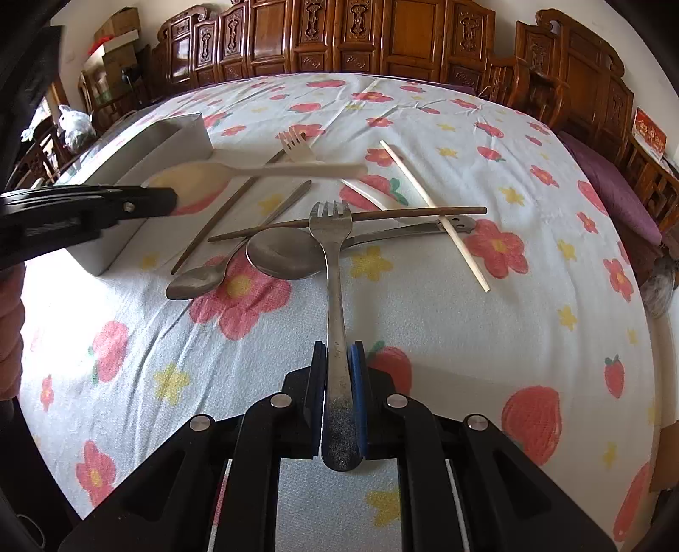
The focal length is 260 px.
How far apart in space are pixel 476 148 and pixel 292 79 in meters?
0.453

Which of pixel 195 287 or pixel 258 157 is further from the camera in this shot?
pixel 258 157

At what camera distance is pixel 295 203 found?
19.4 cm

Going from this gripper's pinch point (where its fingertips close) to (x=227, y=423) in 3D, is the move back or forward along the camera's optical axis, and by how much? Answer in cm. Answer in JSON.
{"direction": "back", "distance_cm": 5.8}

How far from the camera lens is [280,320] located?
141 millimetres

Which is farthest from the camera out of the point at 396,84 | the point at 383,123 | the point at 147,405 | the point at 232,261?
the point at 396,84

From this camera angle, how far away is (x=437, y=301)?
5.65 inches

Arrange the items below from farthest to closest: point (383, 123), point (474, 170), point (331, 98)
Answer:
point (331, 98) > point (383, 123) > point (474, 170)

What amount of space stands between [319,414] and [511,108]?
738 millimetres

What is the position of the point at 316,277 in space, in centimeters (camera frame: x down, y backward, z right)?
(-0.5, -15.5, -1.3)

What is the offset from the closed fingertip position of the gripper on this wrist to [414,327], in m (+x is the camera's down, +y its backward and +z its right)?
(-0.014, -0.007, 0.040)

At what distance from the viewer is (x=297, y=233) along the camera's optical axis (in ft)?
0.513

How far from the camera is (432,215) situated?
171mm

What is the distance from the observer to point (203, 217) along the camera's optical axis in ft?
0.633

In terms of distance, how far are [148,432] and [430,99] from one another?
55.2cm

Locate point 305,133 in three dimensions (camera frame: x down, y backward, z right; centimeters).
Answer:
(-17.7, -26.5, -3.8)

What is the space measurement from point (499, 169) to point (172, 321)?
0.330m

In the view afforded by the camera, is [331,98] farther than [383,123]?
Yes

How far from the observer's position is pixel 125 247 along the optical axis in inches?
7.18

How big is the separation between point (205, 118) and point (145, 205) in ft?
1.210

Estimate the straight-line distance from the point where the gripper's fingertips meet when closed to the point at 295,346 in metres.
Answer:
0.024

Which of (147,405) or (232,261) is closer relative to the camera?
(147,405)

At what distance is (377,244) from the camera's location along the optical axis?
0.168 meters

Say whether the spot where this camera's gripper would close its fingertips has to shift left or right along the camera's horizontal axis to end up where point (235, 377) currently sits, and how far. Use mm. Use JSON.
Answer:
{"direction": "left", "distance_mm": 55}

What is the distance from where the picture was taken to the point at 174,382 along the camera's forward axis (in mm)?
121

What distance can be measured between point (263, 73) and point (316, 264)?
141.8 cm

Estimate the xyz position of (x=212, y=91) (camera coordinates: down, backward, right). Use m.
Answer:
(-0.510, -0.484, -0.328)
